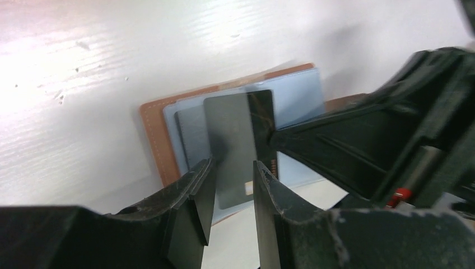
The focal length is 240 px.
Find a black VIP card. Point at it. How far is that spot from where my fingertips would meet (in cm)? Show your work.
Where the fingertips would meet: pixel (233, 164), depth ≈ 14.9 cm
Black VIP card: pixel (240, 113), depth ≈ 17.8 cm
Forward = object depth − fingertip depth = 17.8 − 14.9 = 2.9 cm
Right of the fingertips ≈ 0.4 cm
Down from the fingertips ≈ -3.4 cm
Straight-line distance = √(forward² + right² + down²) = √(2.9² + 0.4² + (-3.4)²) = 4.5 cm
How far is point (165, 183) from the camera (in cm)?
16.7
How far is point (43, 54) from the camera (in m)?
0.126
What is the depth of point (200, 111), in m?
0.166
